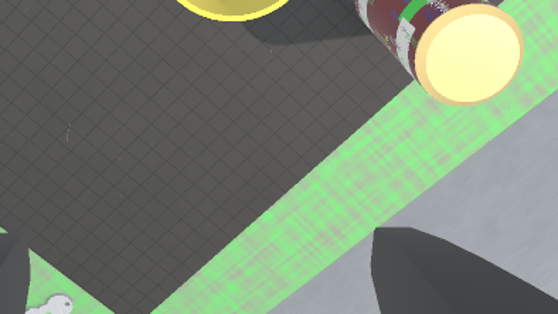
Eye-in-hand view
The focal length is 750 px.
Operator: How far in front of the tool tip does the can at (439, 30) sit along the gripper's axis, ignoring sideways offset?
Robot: Around 0.242 m
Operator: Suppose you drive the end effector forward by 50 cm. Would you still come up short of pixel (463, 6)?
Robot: No
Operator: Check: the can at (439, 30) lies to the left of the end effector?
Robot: No
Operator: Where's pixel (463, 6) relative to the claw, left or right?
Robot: Right
